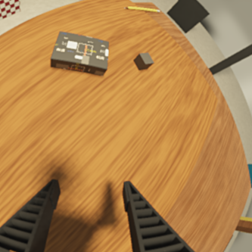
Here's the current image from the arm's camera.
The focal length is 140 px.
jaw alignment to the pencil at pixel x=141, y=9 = 11.1 centimetres to the right, then 28.0 centimetres up
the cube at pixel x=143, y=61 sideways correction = 7.8 centimetres to the right
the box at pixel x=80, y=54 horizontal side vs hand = left
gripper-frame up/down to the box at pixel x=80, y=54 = 12.7 centimetres up
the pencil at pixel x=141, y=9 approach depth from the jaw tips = 26.9 centimetres
